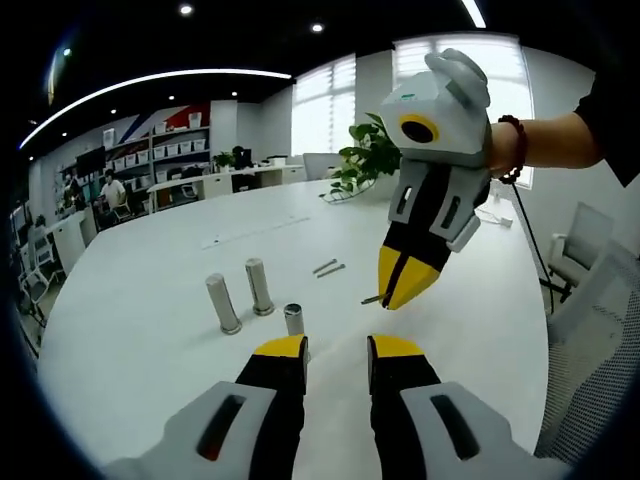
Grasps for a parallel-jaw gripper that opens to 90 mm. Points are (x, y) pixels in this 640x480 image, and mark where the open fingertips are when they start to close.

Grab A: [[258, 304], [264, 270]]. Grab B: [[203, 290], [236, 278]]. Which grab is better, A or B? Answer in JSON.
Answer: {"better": "A", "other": "misses"}

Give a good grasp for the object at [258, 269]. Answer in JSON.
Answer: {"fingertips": [[239, 284], [278, 287]]}

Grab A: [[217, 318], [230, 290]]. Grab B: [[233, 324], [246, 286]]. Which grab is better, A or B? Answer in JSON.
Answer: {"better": "A", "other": "slips"}

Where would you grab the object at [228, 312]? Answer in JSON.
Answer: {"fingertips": [[204, 310], [240, 298]]}

